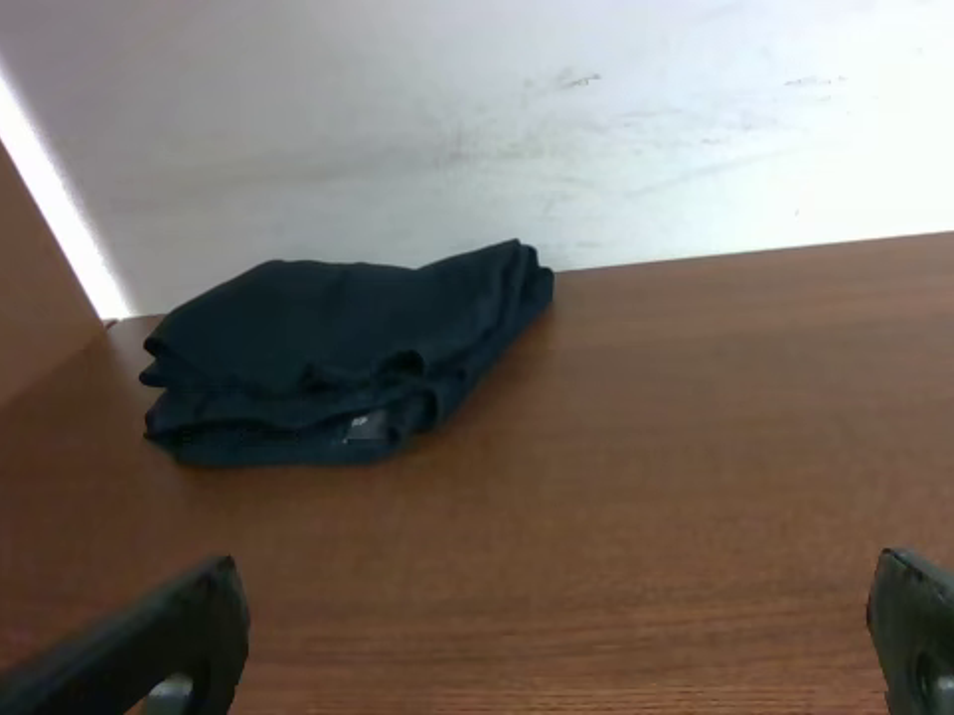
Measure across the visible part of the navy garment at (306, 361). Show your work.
Physical span ≈ 26.5 cm
Endpoints: (139, 376), (508, 345)
Apparent span = sqrt((508 - 139)^2 + (376 - 345)^2) = 370 px
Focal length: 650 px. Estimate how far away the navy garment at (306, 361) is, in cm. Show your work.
Distance from the camera = focal length * physical span / apparent span = 650 * 26.5 / 370 = 46.6 cm
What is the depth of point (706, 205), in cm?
59.0
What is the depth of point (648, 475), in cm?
36.6
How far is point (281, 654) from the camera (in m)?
0.296
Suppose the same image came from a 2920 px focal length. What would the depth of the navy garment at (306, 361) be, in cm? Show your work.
Distance from the camera = focal length * physical span / apparent span = 2920 * 26.5 / 370 = 209.1 cm
